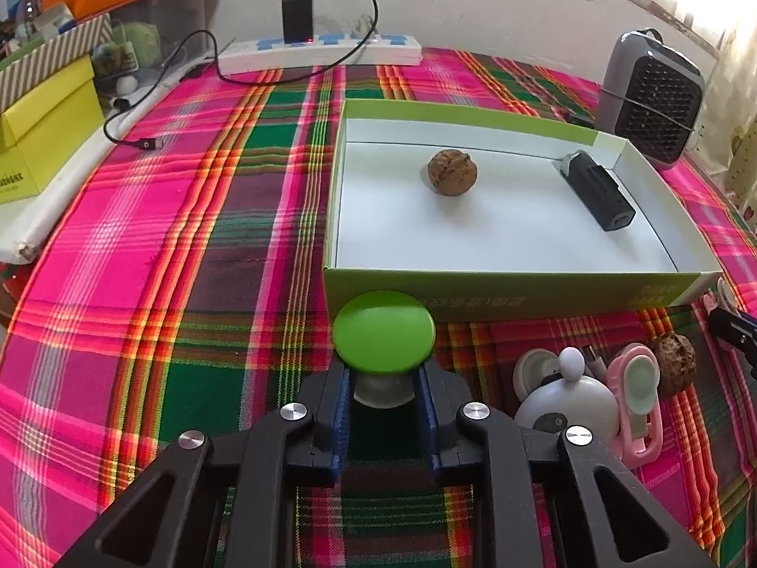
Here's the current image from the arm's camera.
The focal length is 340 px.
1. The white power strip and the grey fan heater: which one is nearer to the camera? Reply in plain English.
Looking at the white power strip and the grey fan heater, what sits nearer the lens is the grey fan heater.
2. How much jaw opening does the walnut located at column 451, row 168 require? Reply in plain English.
To fit around the walnut located at column 451, row 168, the fingers should spread 0.029 metres.
